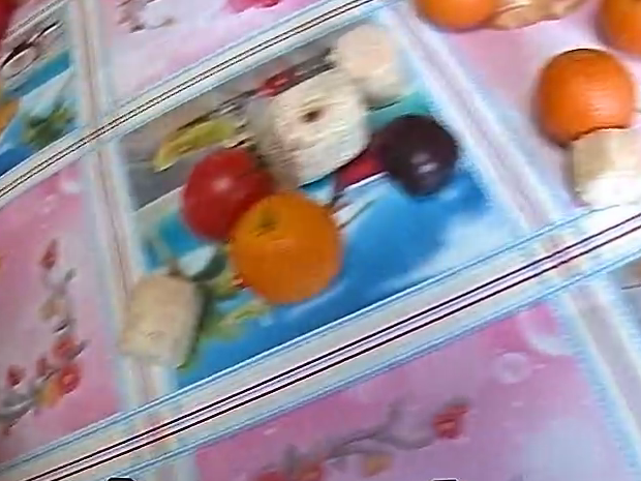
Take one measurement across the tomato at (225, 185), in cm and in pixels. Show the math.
Real size ≈ 3.4 cm
Opposite edges: (187, 226), (255, 155)
Apparent size = √((255 − 187)² + (226 − 155)²) = 98 px
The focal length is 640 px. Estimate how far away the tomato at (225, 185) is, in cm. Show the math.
Distance from the camera = focal length × real size / apparent size = 640 × 3.4 / 98 = 22.2 cm
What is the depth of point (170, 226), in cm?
24.5
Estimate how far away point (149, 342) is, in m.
0.20
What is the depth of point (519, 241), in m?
0.19
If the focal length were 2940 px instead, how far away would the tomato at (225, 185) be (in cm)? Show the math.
Distance from the camera = focal length × real size / apparent size = 2940 × 3.4 / 98 = 102.0 cm
